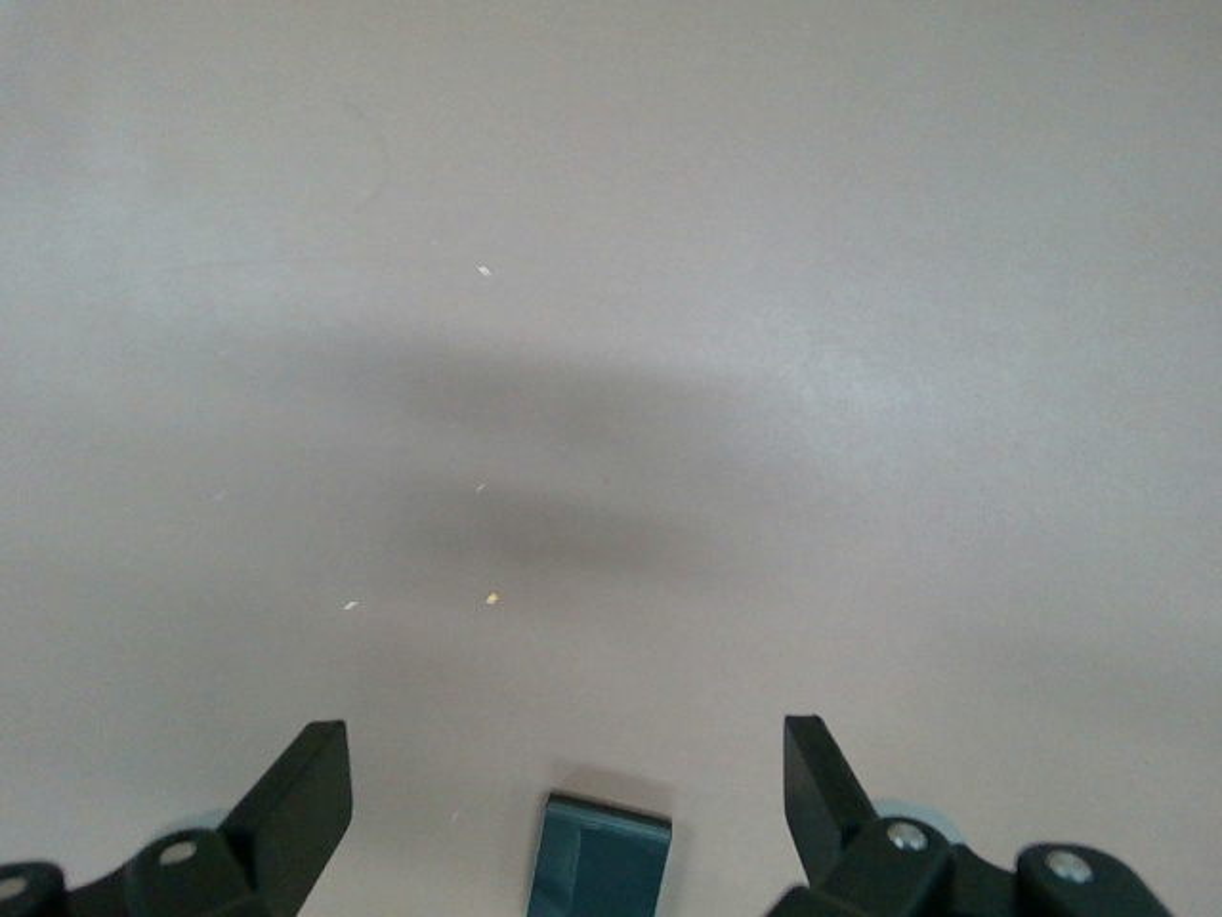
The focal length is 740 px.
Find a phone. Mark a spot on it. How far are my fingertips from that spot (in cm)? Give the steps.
Where the fingertips would meet: pixel (566, 730), depth ≈ 16.4 cm
Phone: pixel (606, 856), depth ≈ 40.8 cm
Forward = object depth - fingertip depth = 40.8 - 16.4 = 24.4 cm
Right of the fingertips ≈ 0.6 cm
Down from the fingertips ≈ 16.0 cm
Distance = √(forward² + right² + down²) = √(24.4² + 0.6² + 16.0²) = 29.2 cm
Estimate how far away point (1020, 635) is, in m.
0.38
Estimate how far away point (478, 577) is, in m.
0.41
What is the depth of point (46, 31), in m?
0.41
